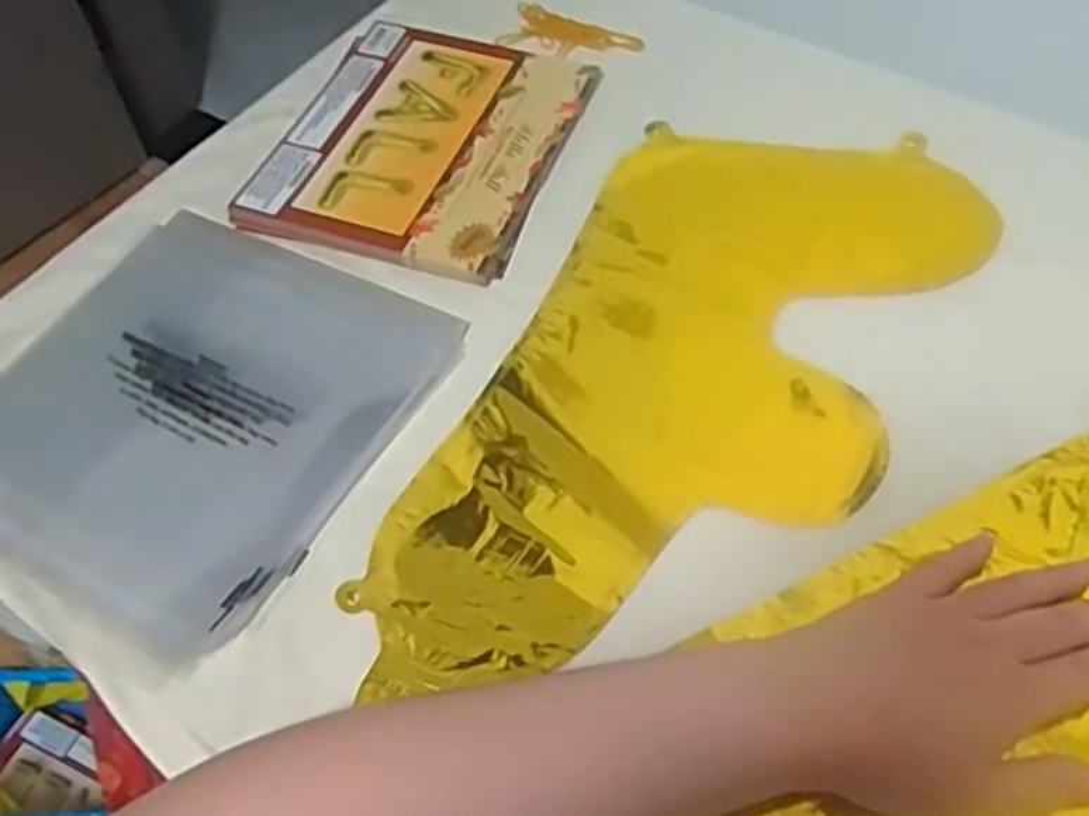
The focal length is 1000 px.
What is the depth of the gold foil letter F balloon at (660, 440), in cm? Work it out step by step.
Opposite edges: (359, 700), (990, 204)
Physical size ≈ 40.6 cm
Size in pixels = sqrt((990 - 359)^2 + (700 - 204)^2) = 803 px
Depth = focal length * physical size / size in pixels = 1000 * 40.6 / 803 = 50.6 cm
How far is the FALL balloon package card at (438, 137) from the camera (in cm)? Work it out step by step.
Opposite edges: (230, 219), (600, 71)
Physical size ≈ 24.7 cm
Size in pixels = sqrt((600 - 230)^2 + (219 - 71)^2) = 399 px
Depth = focal length * physical size / size in pixels = 1000 * 24.7 / 399 = 61.9 cm
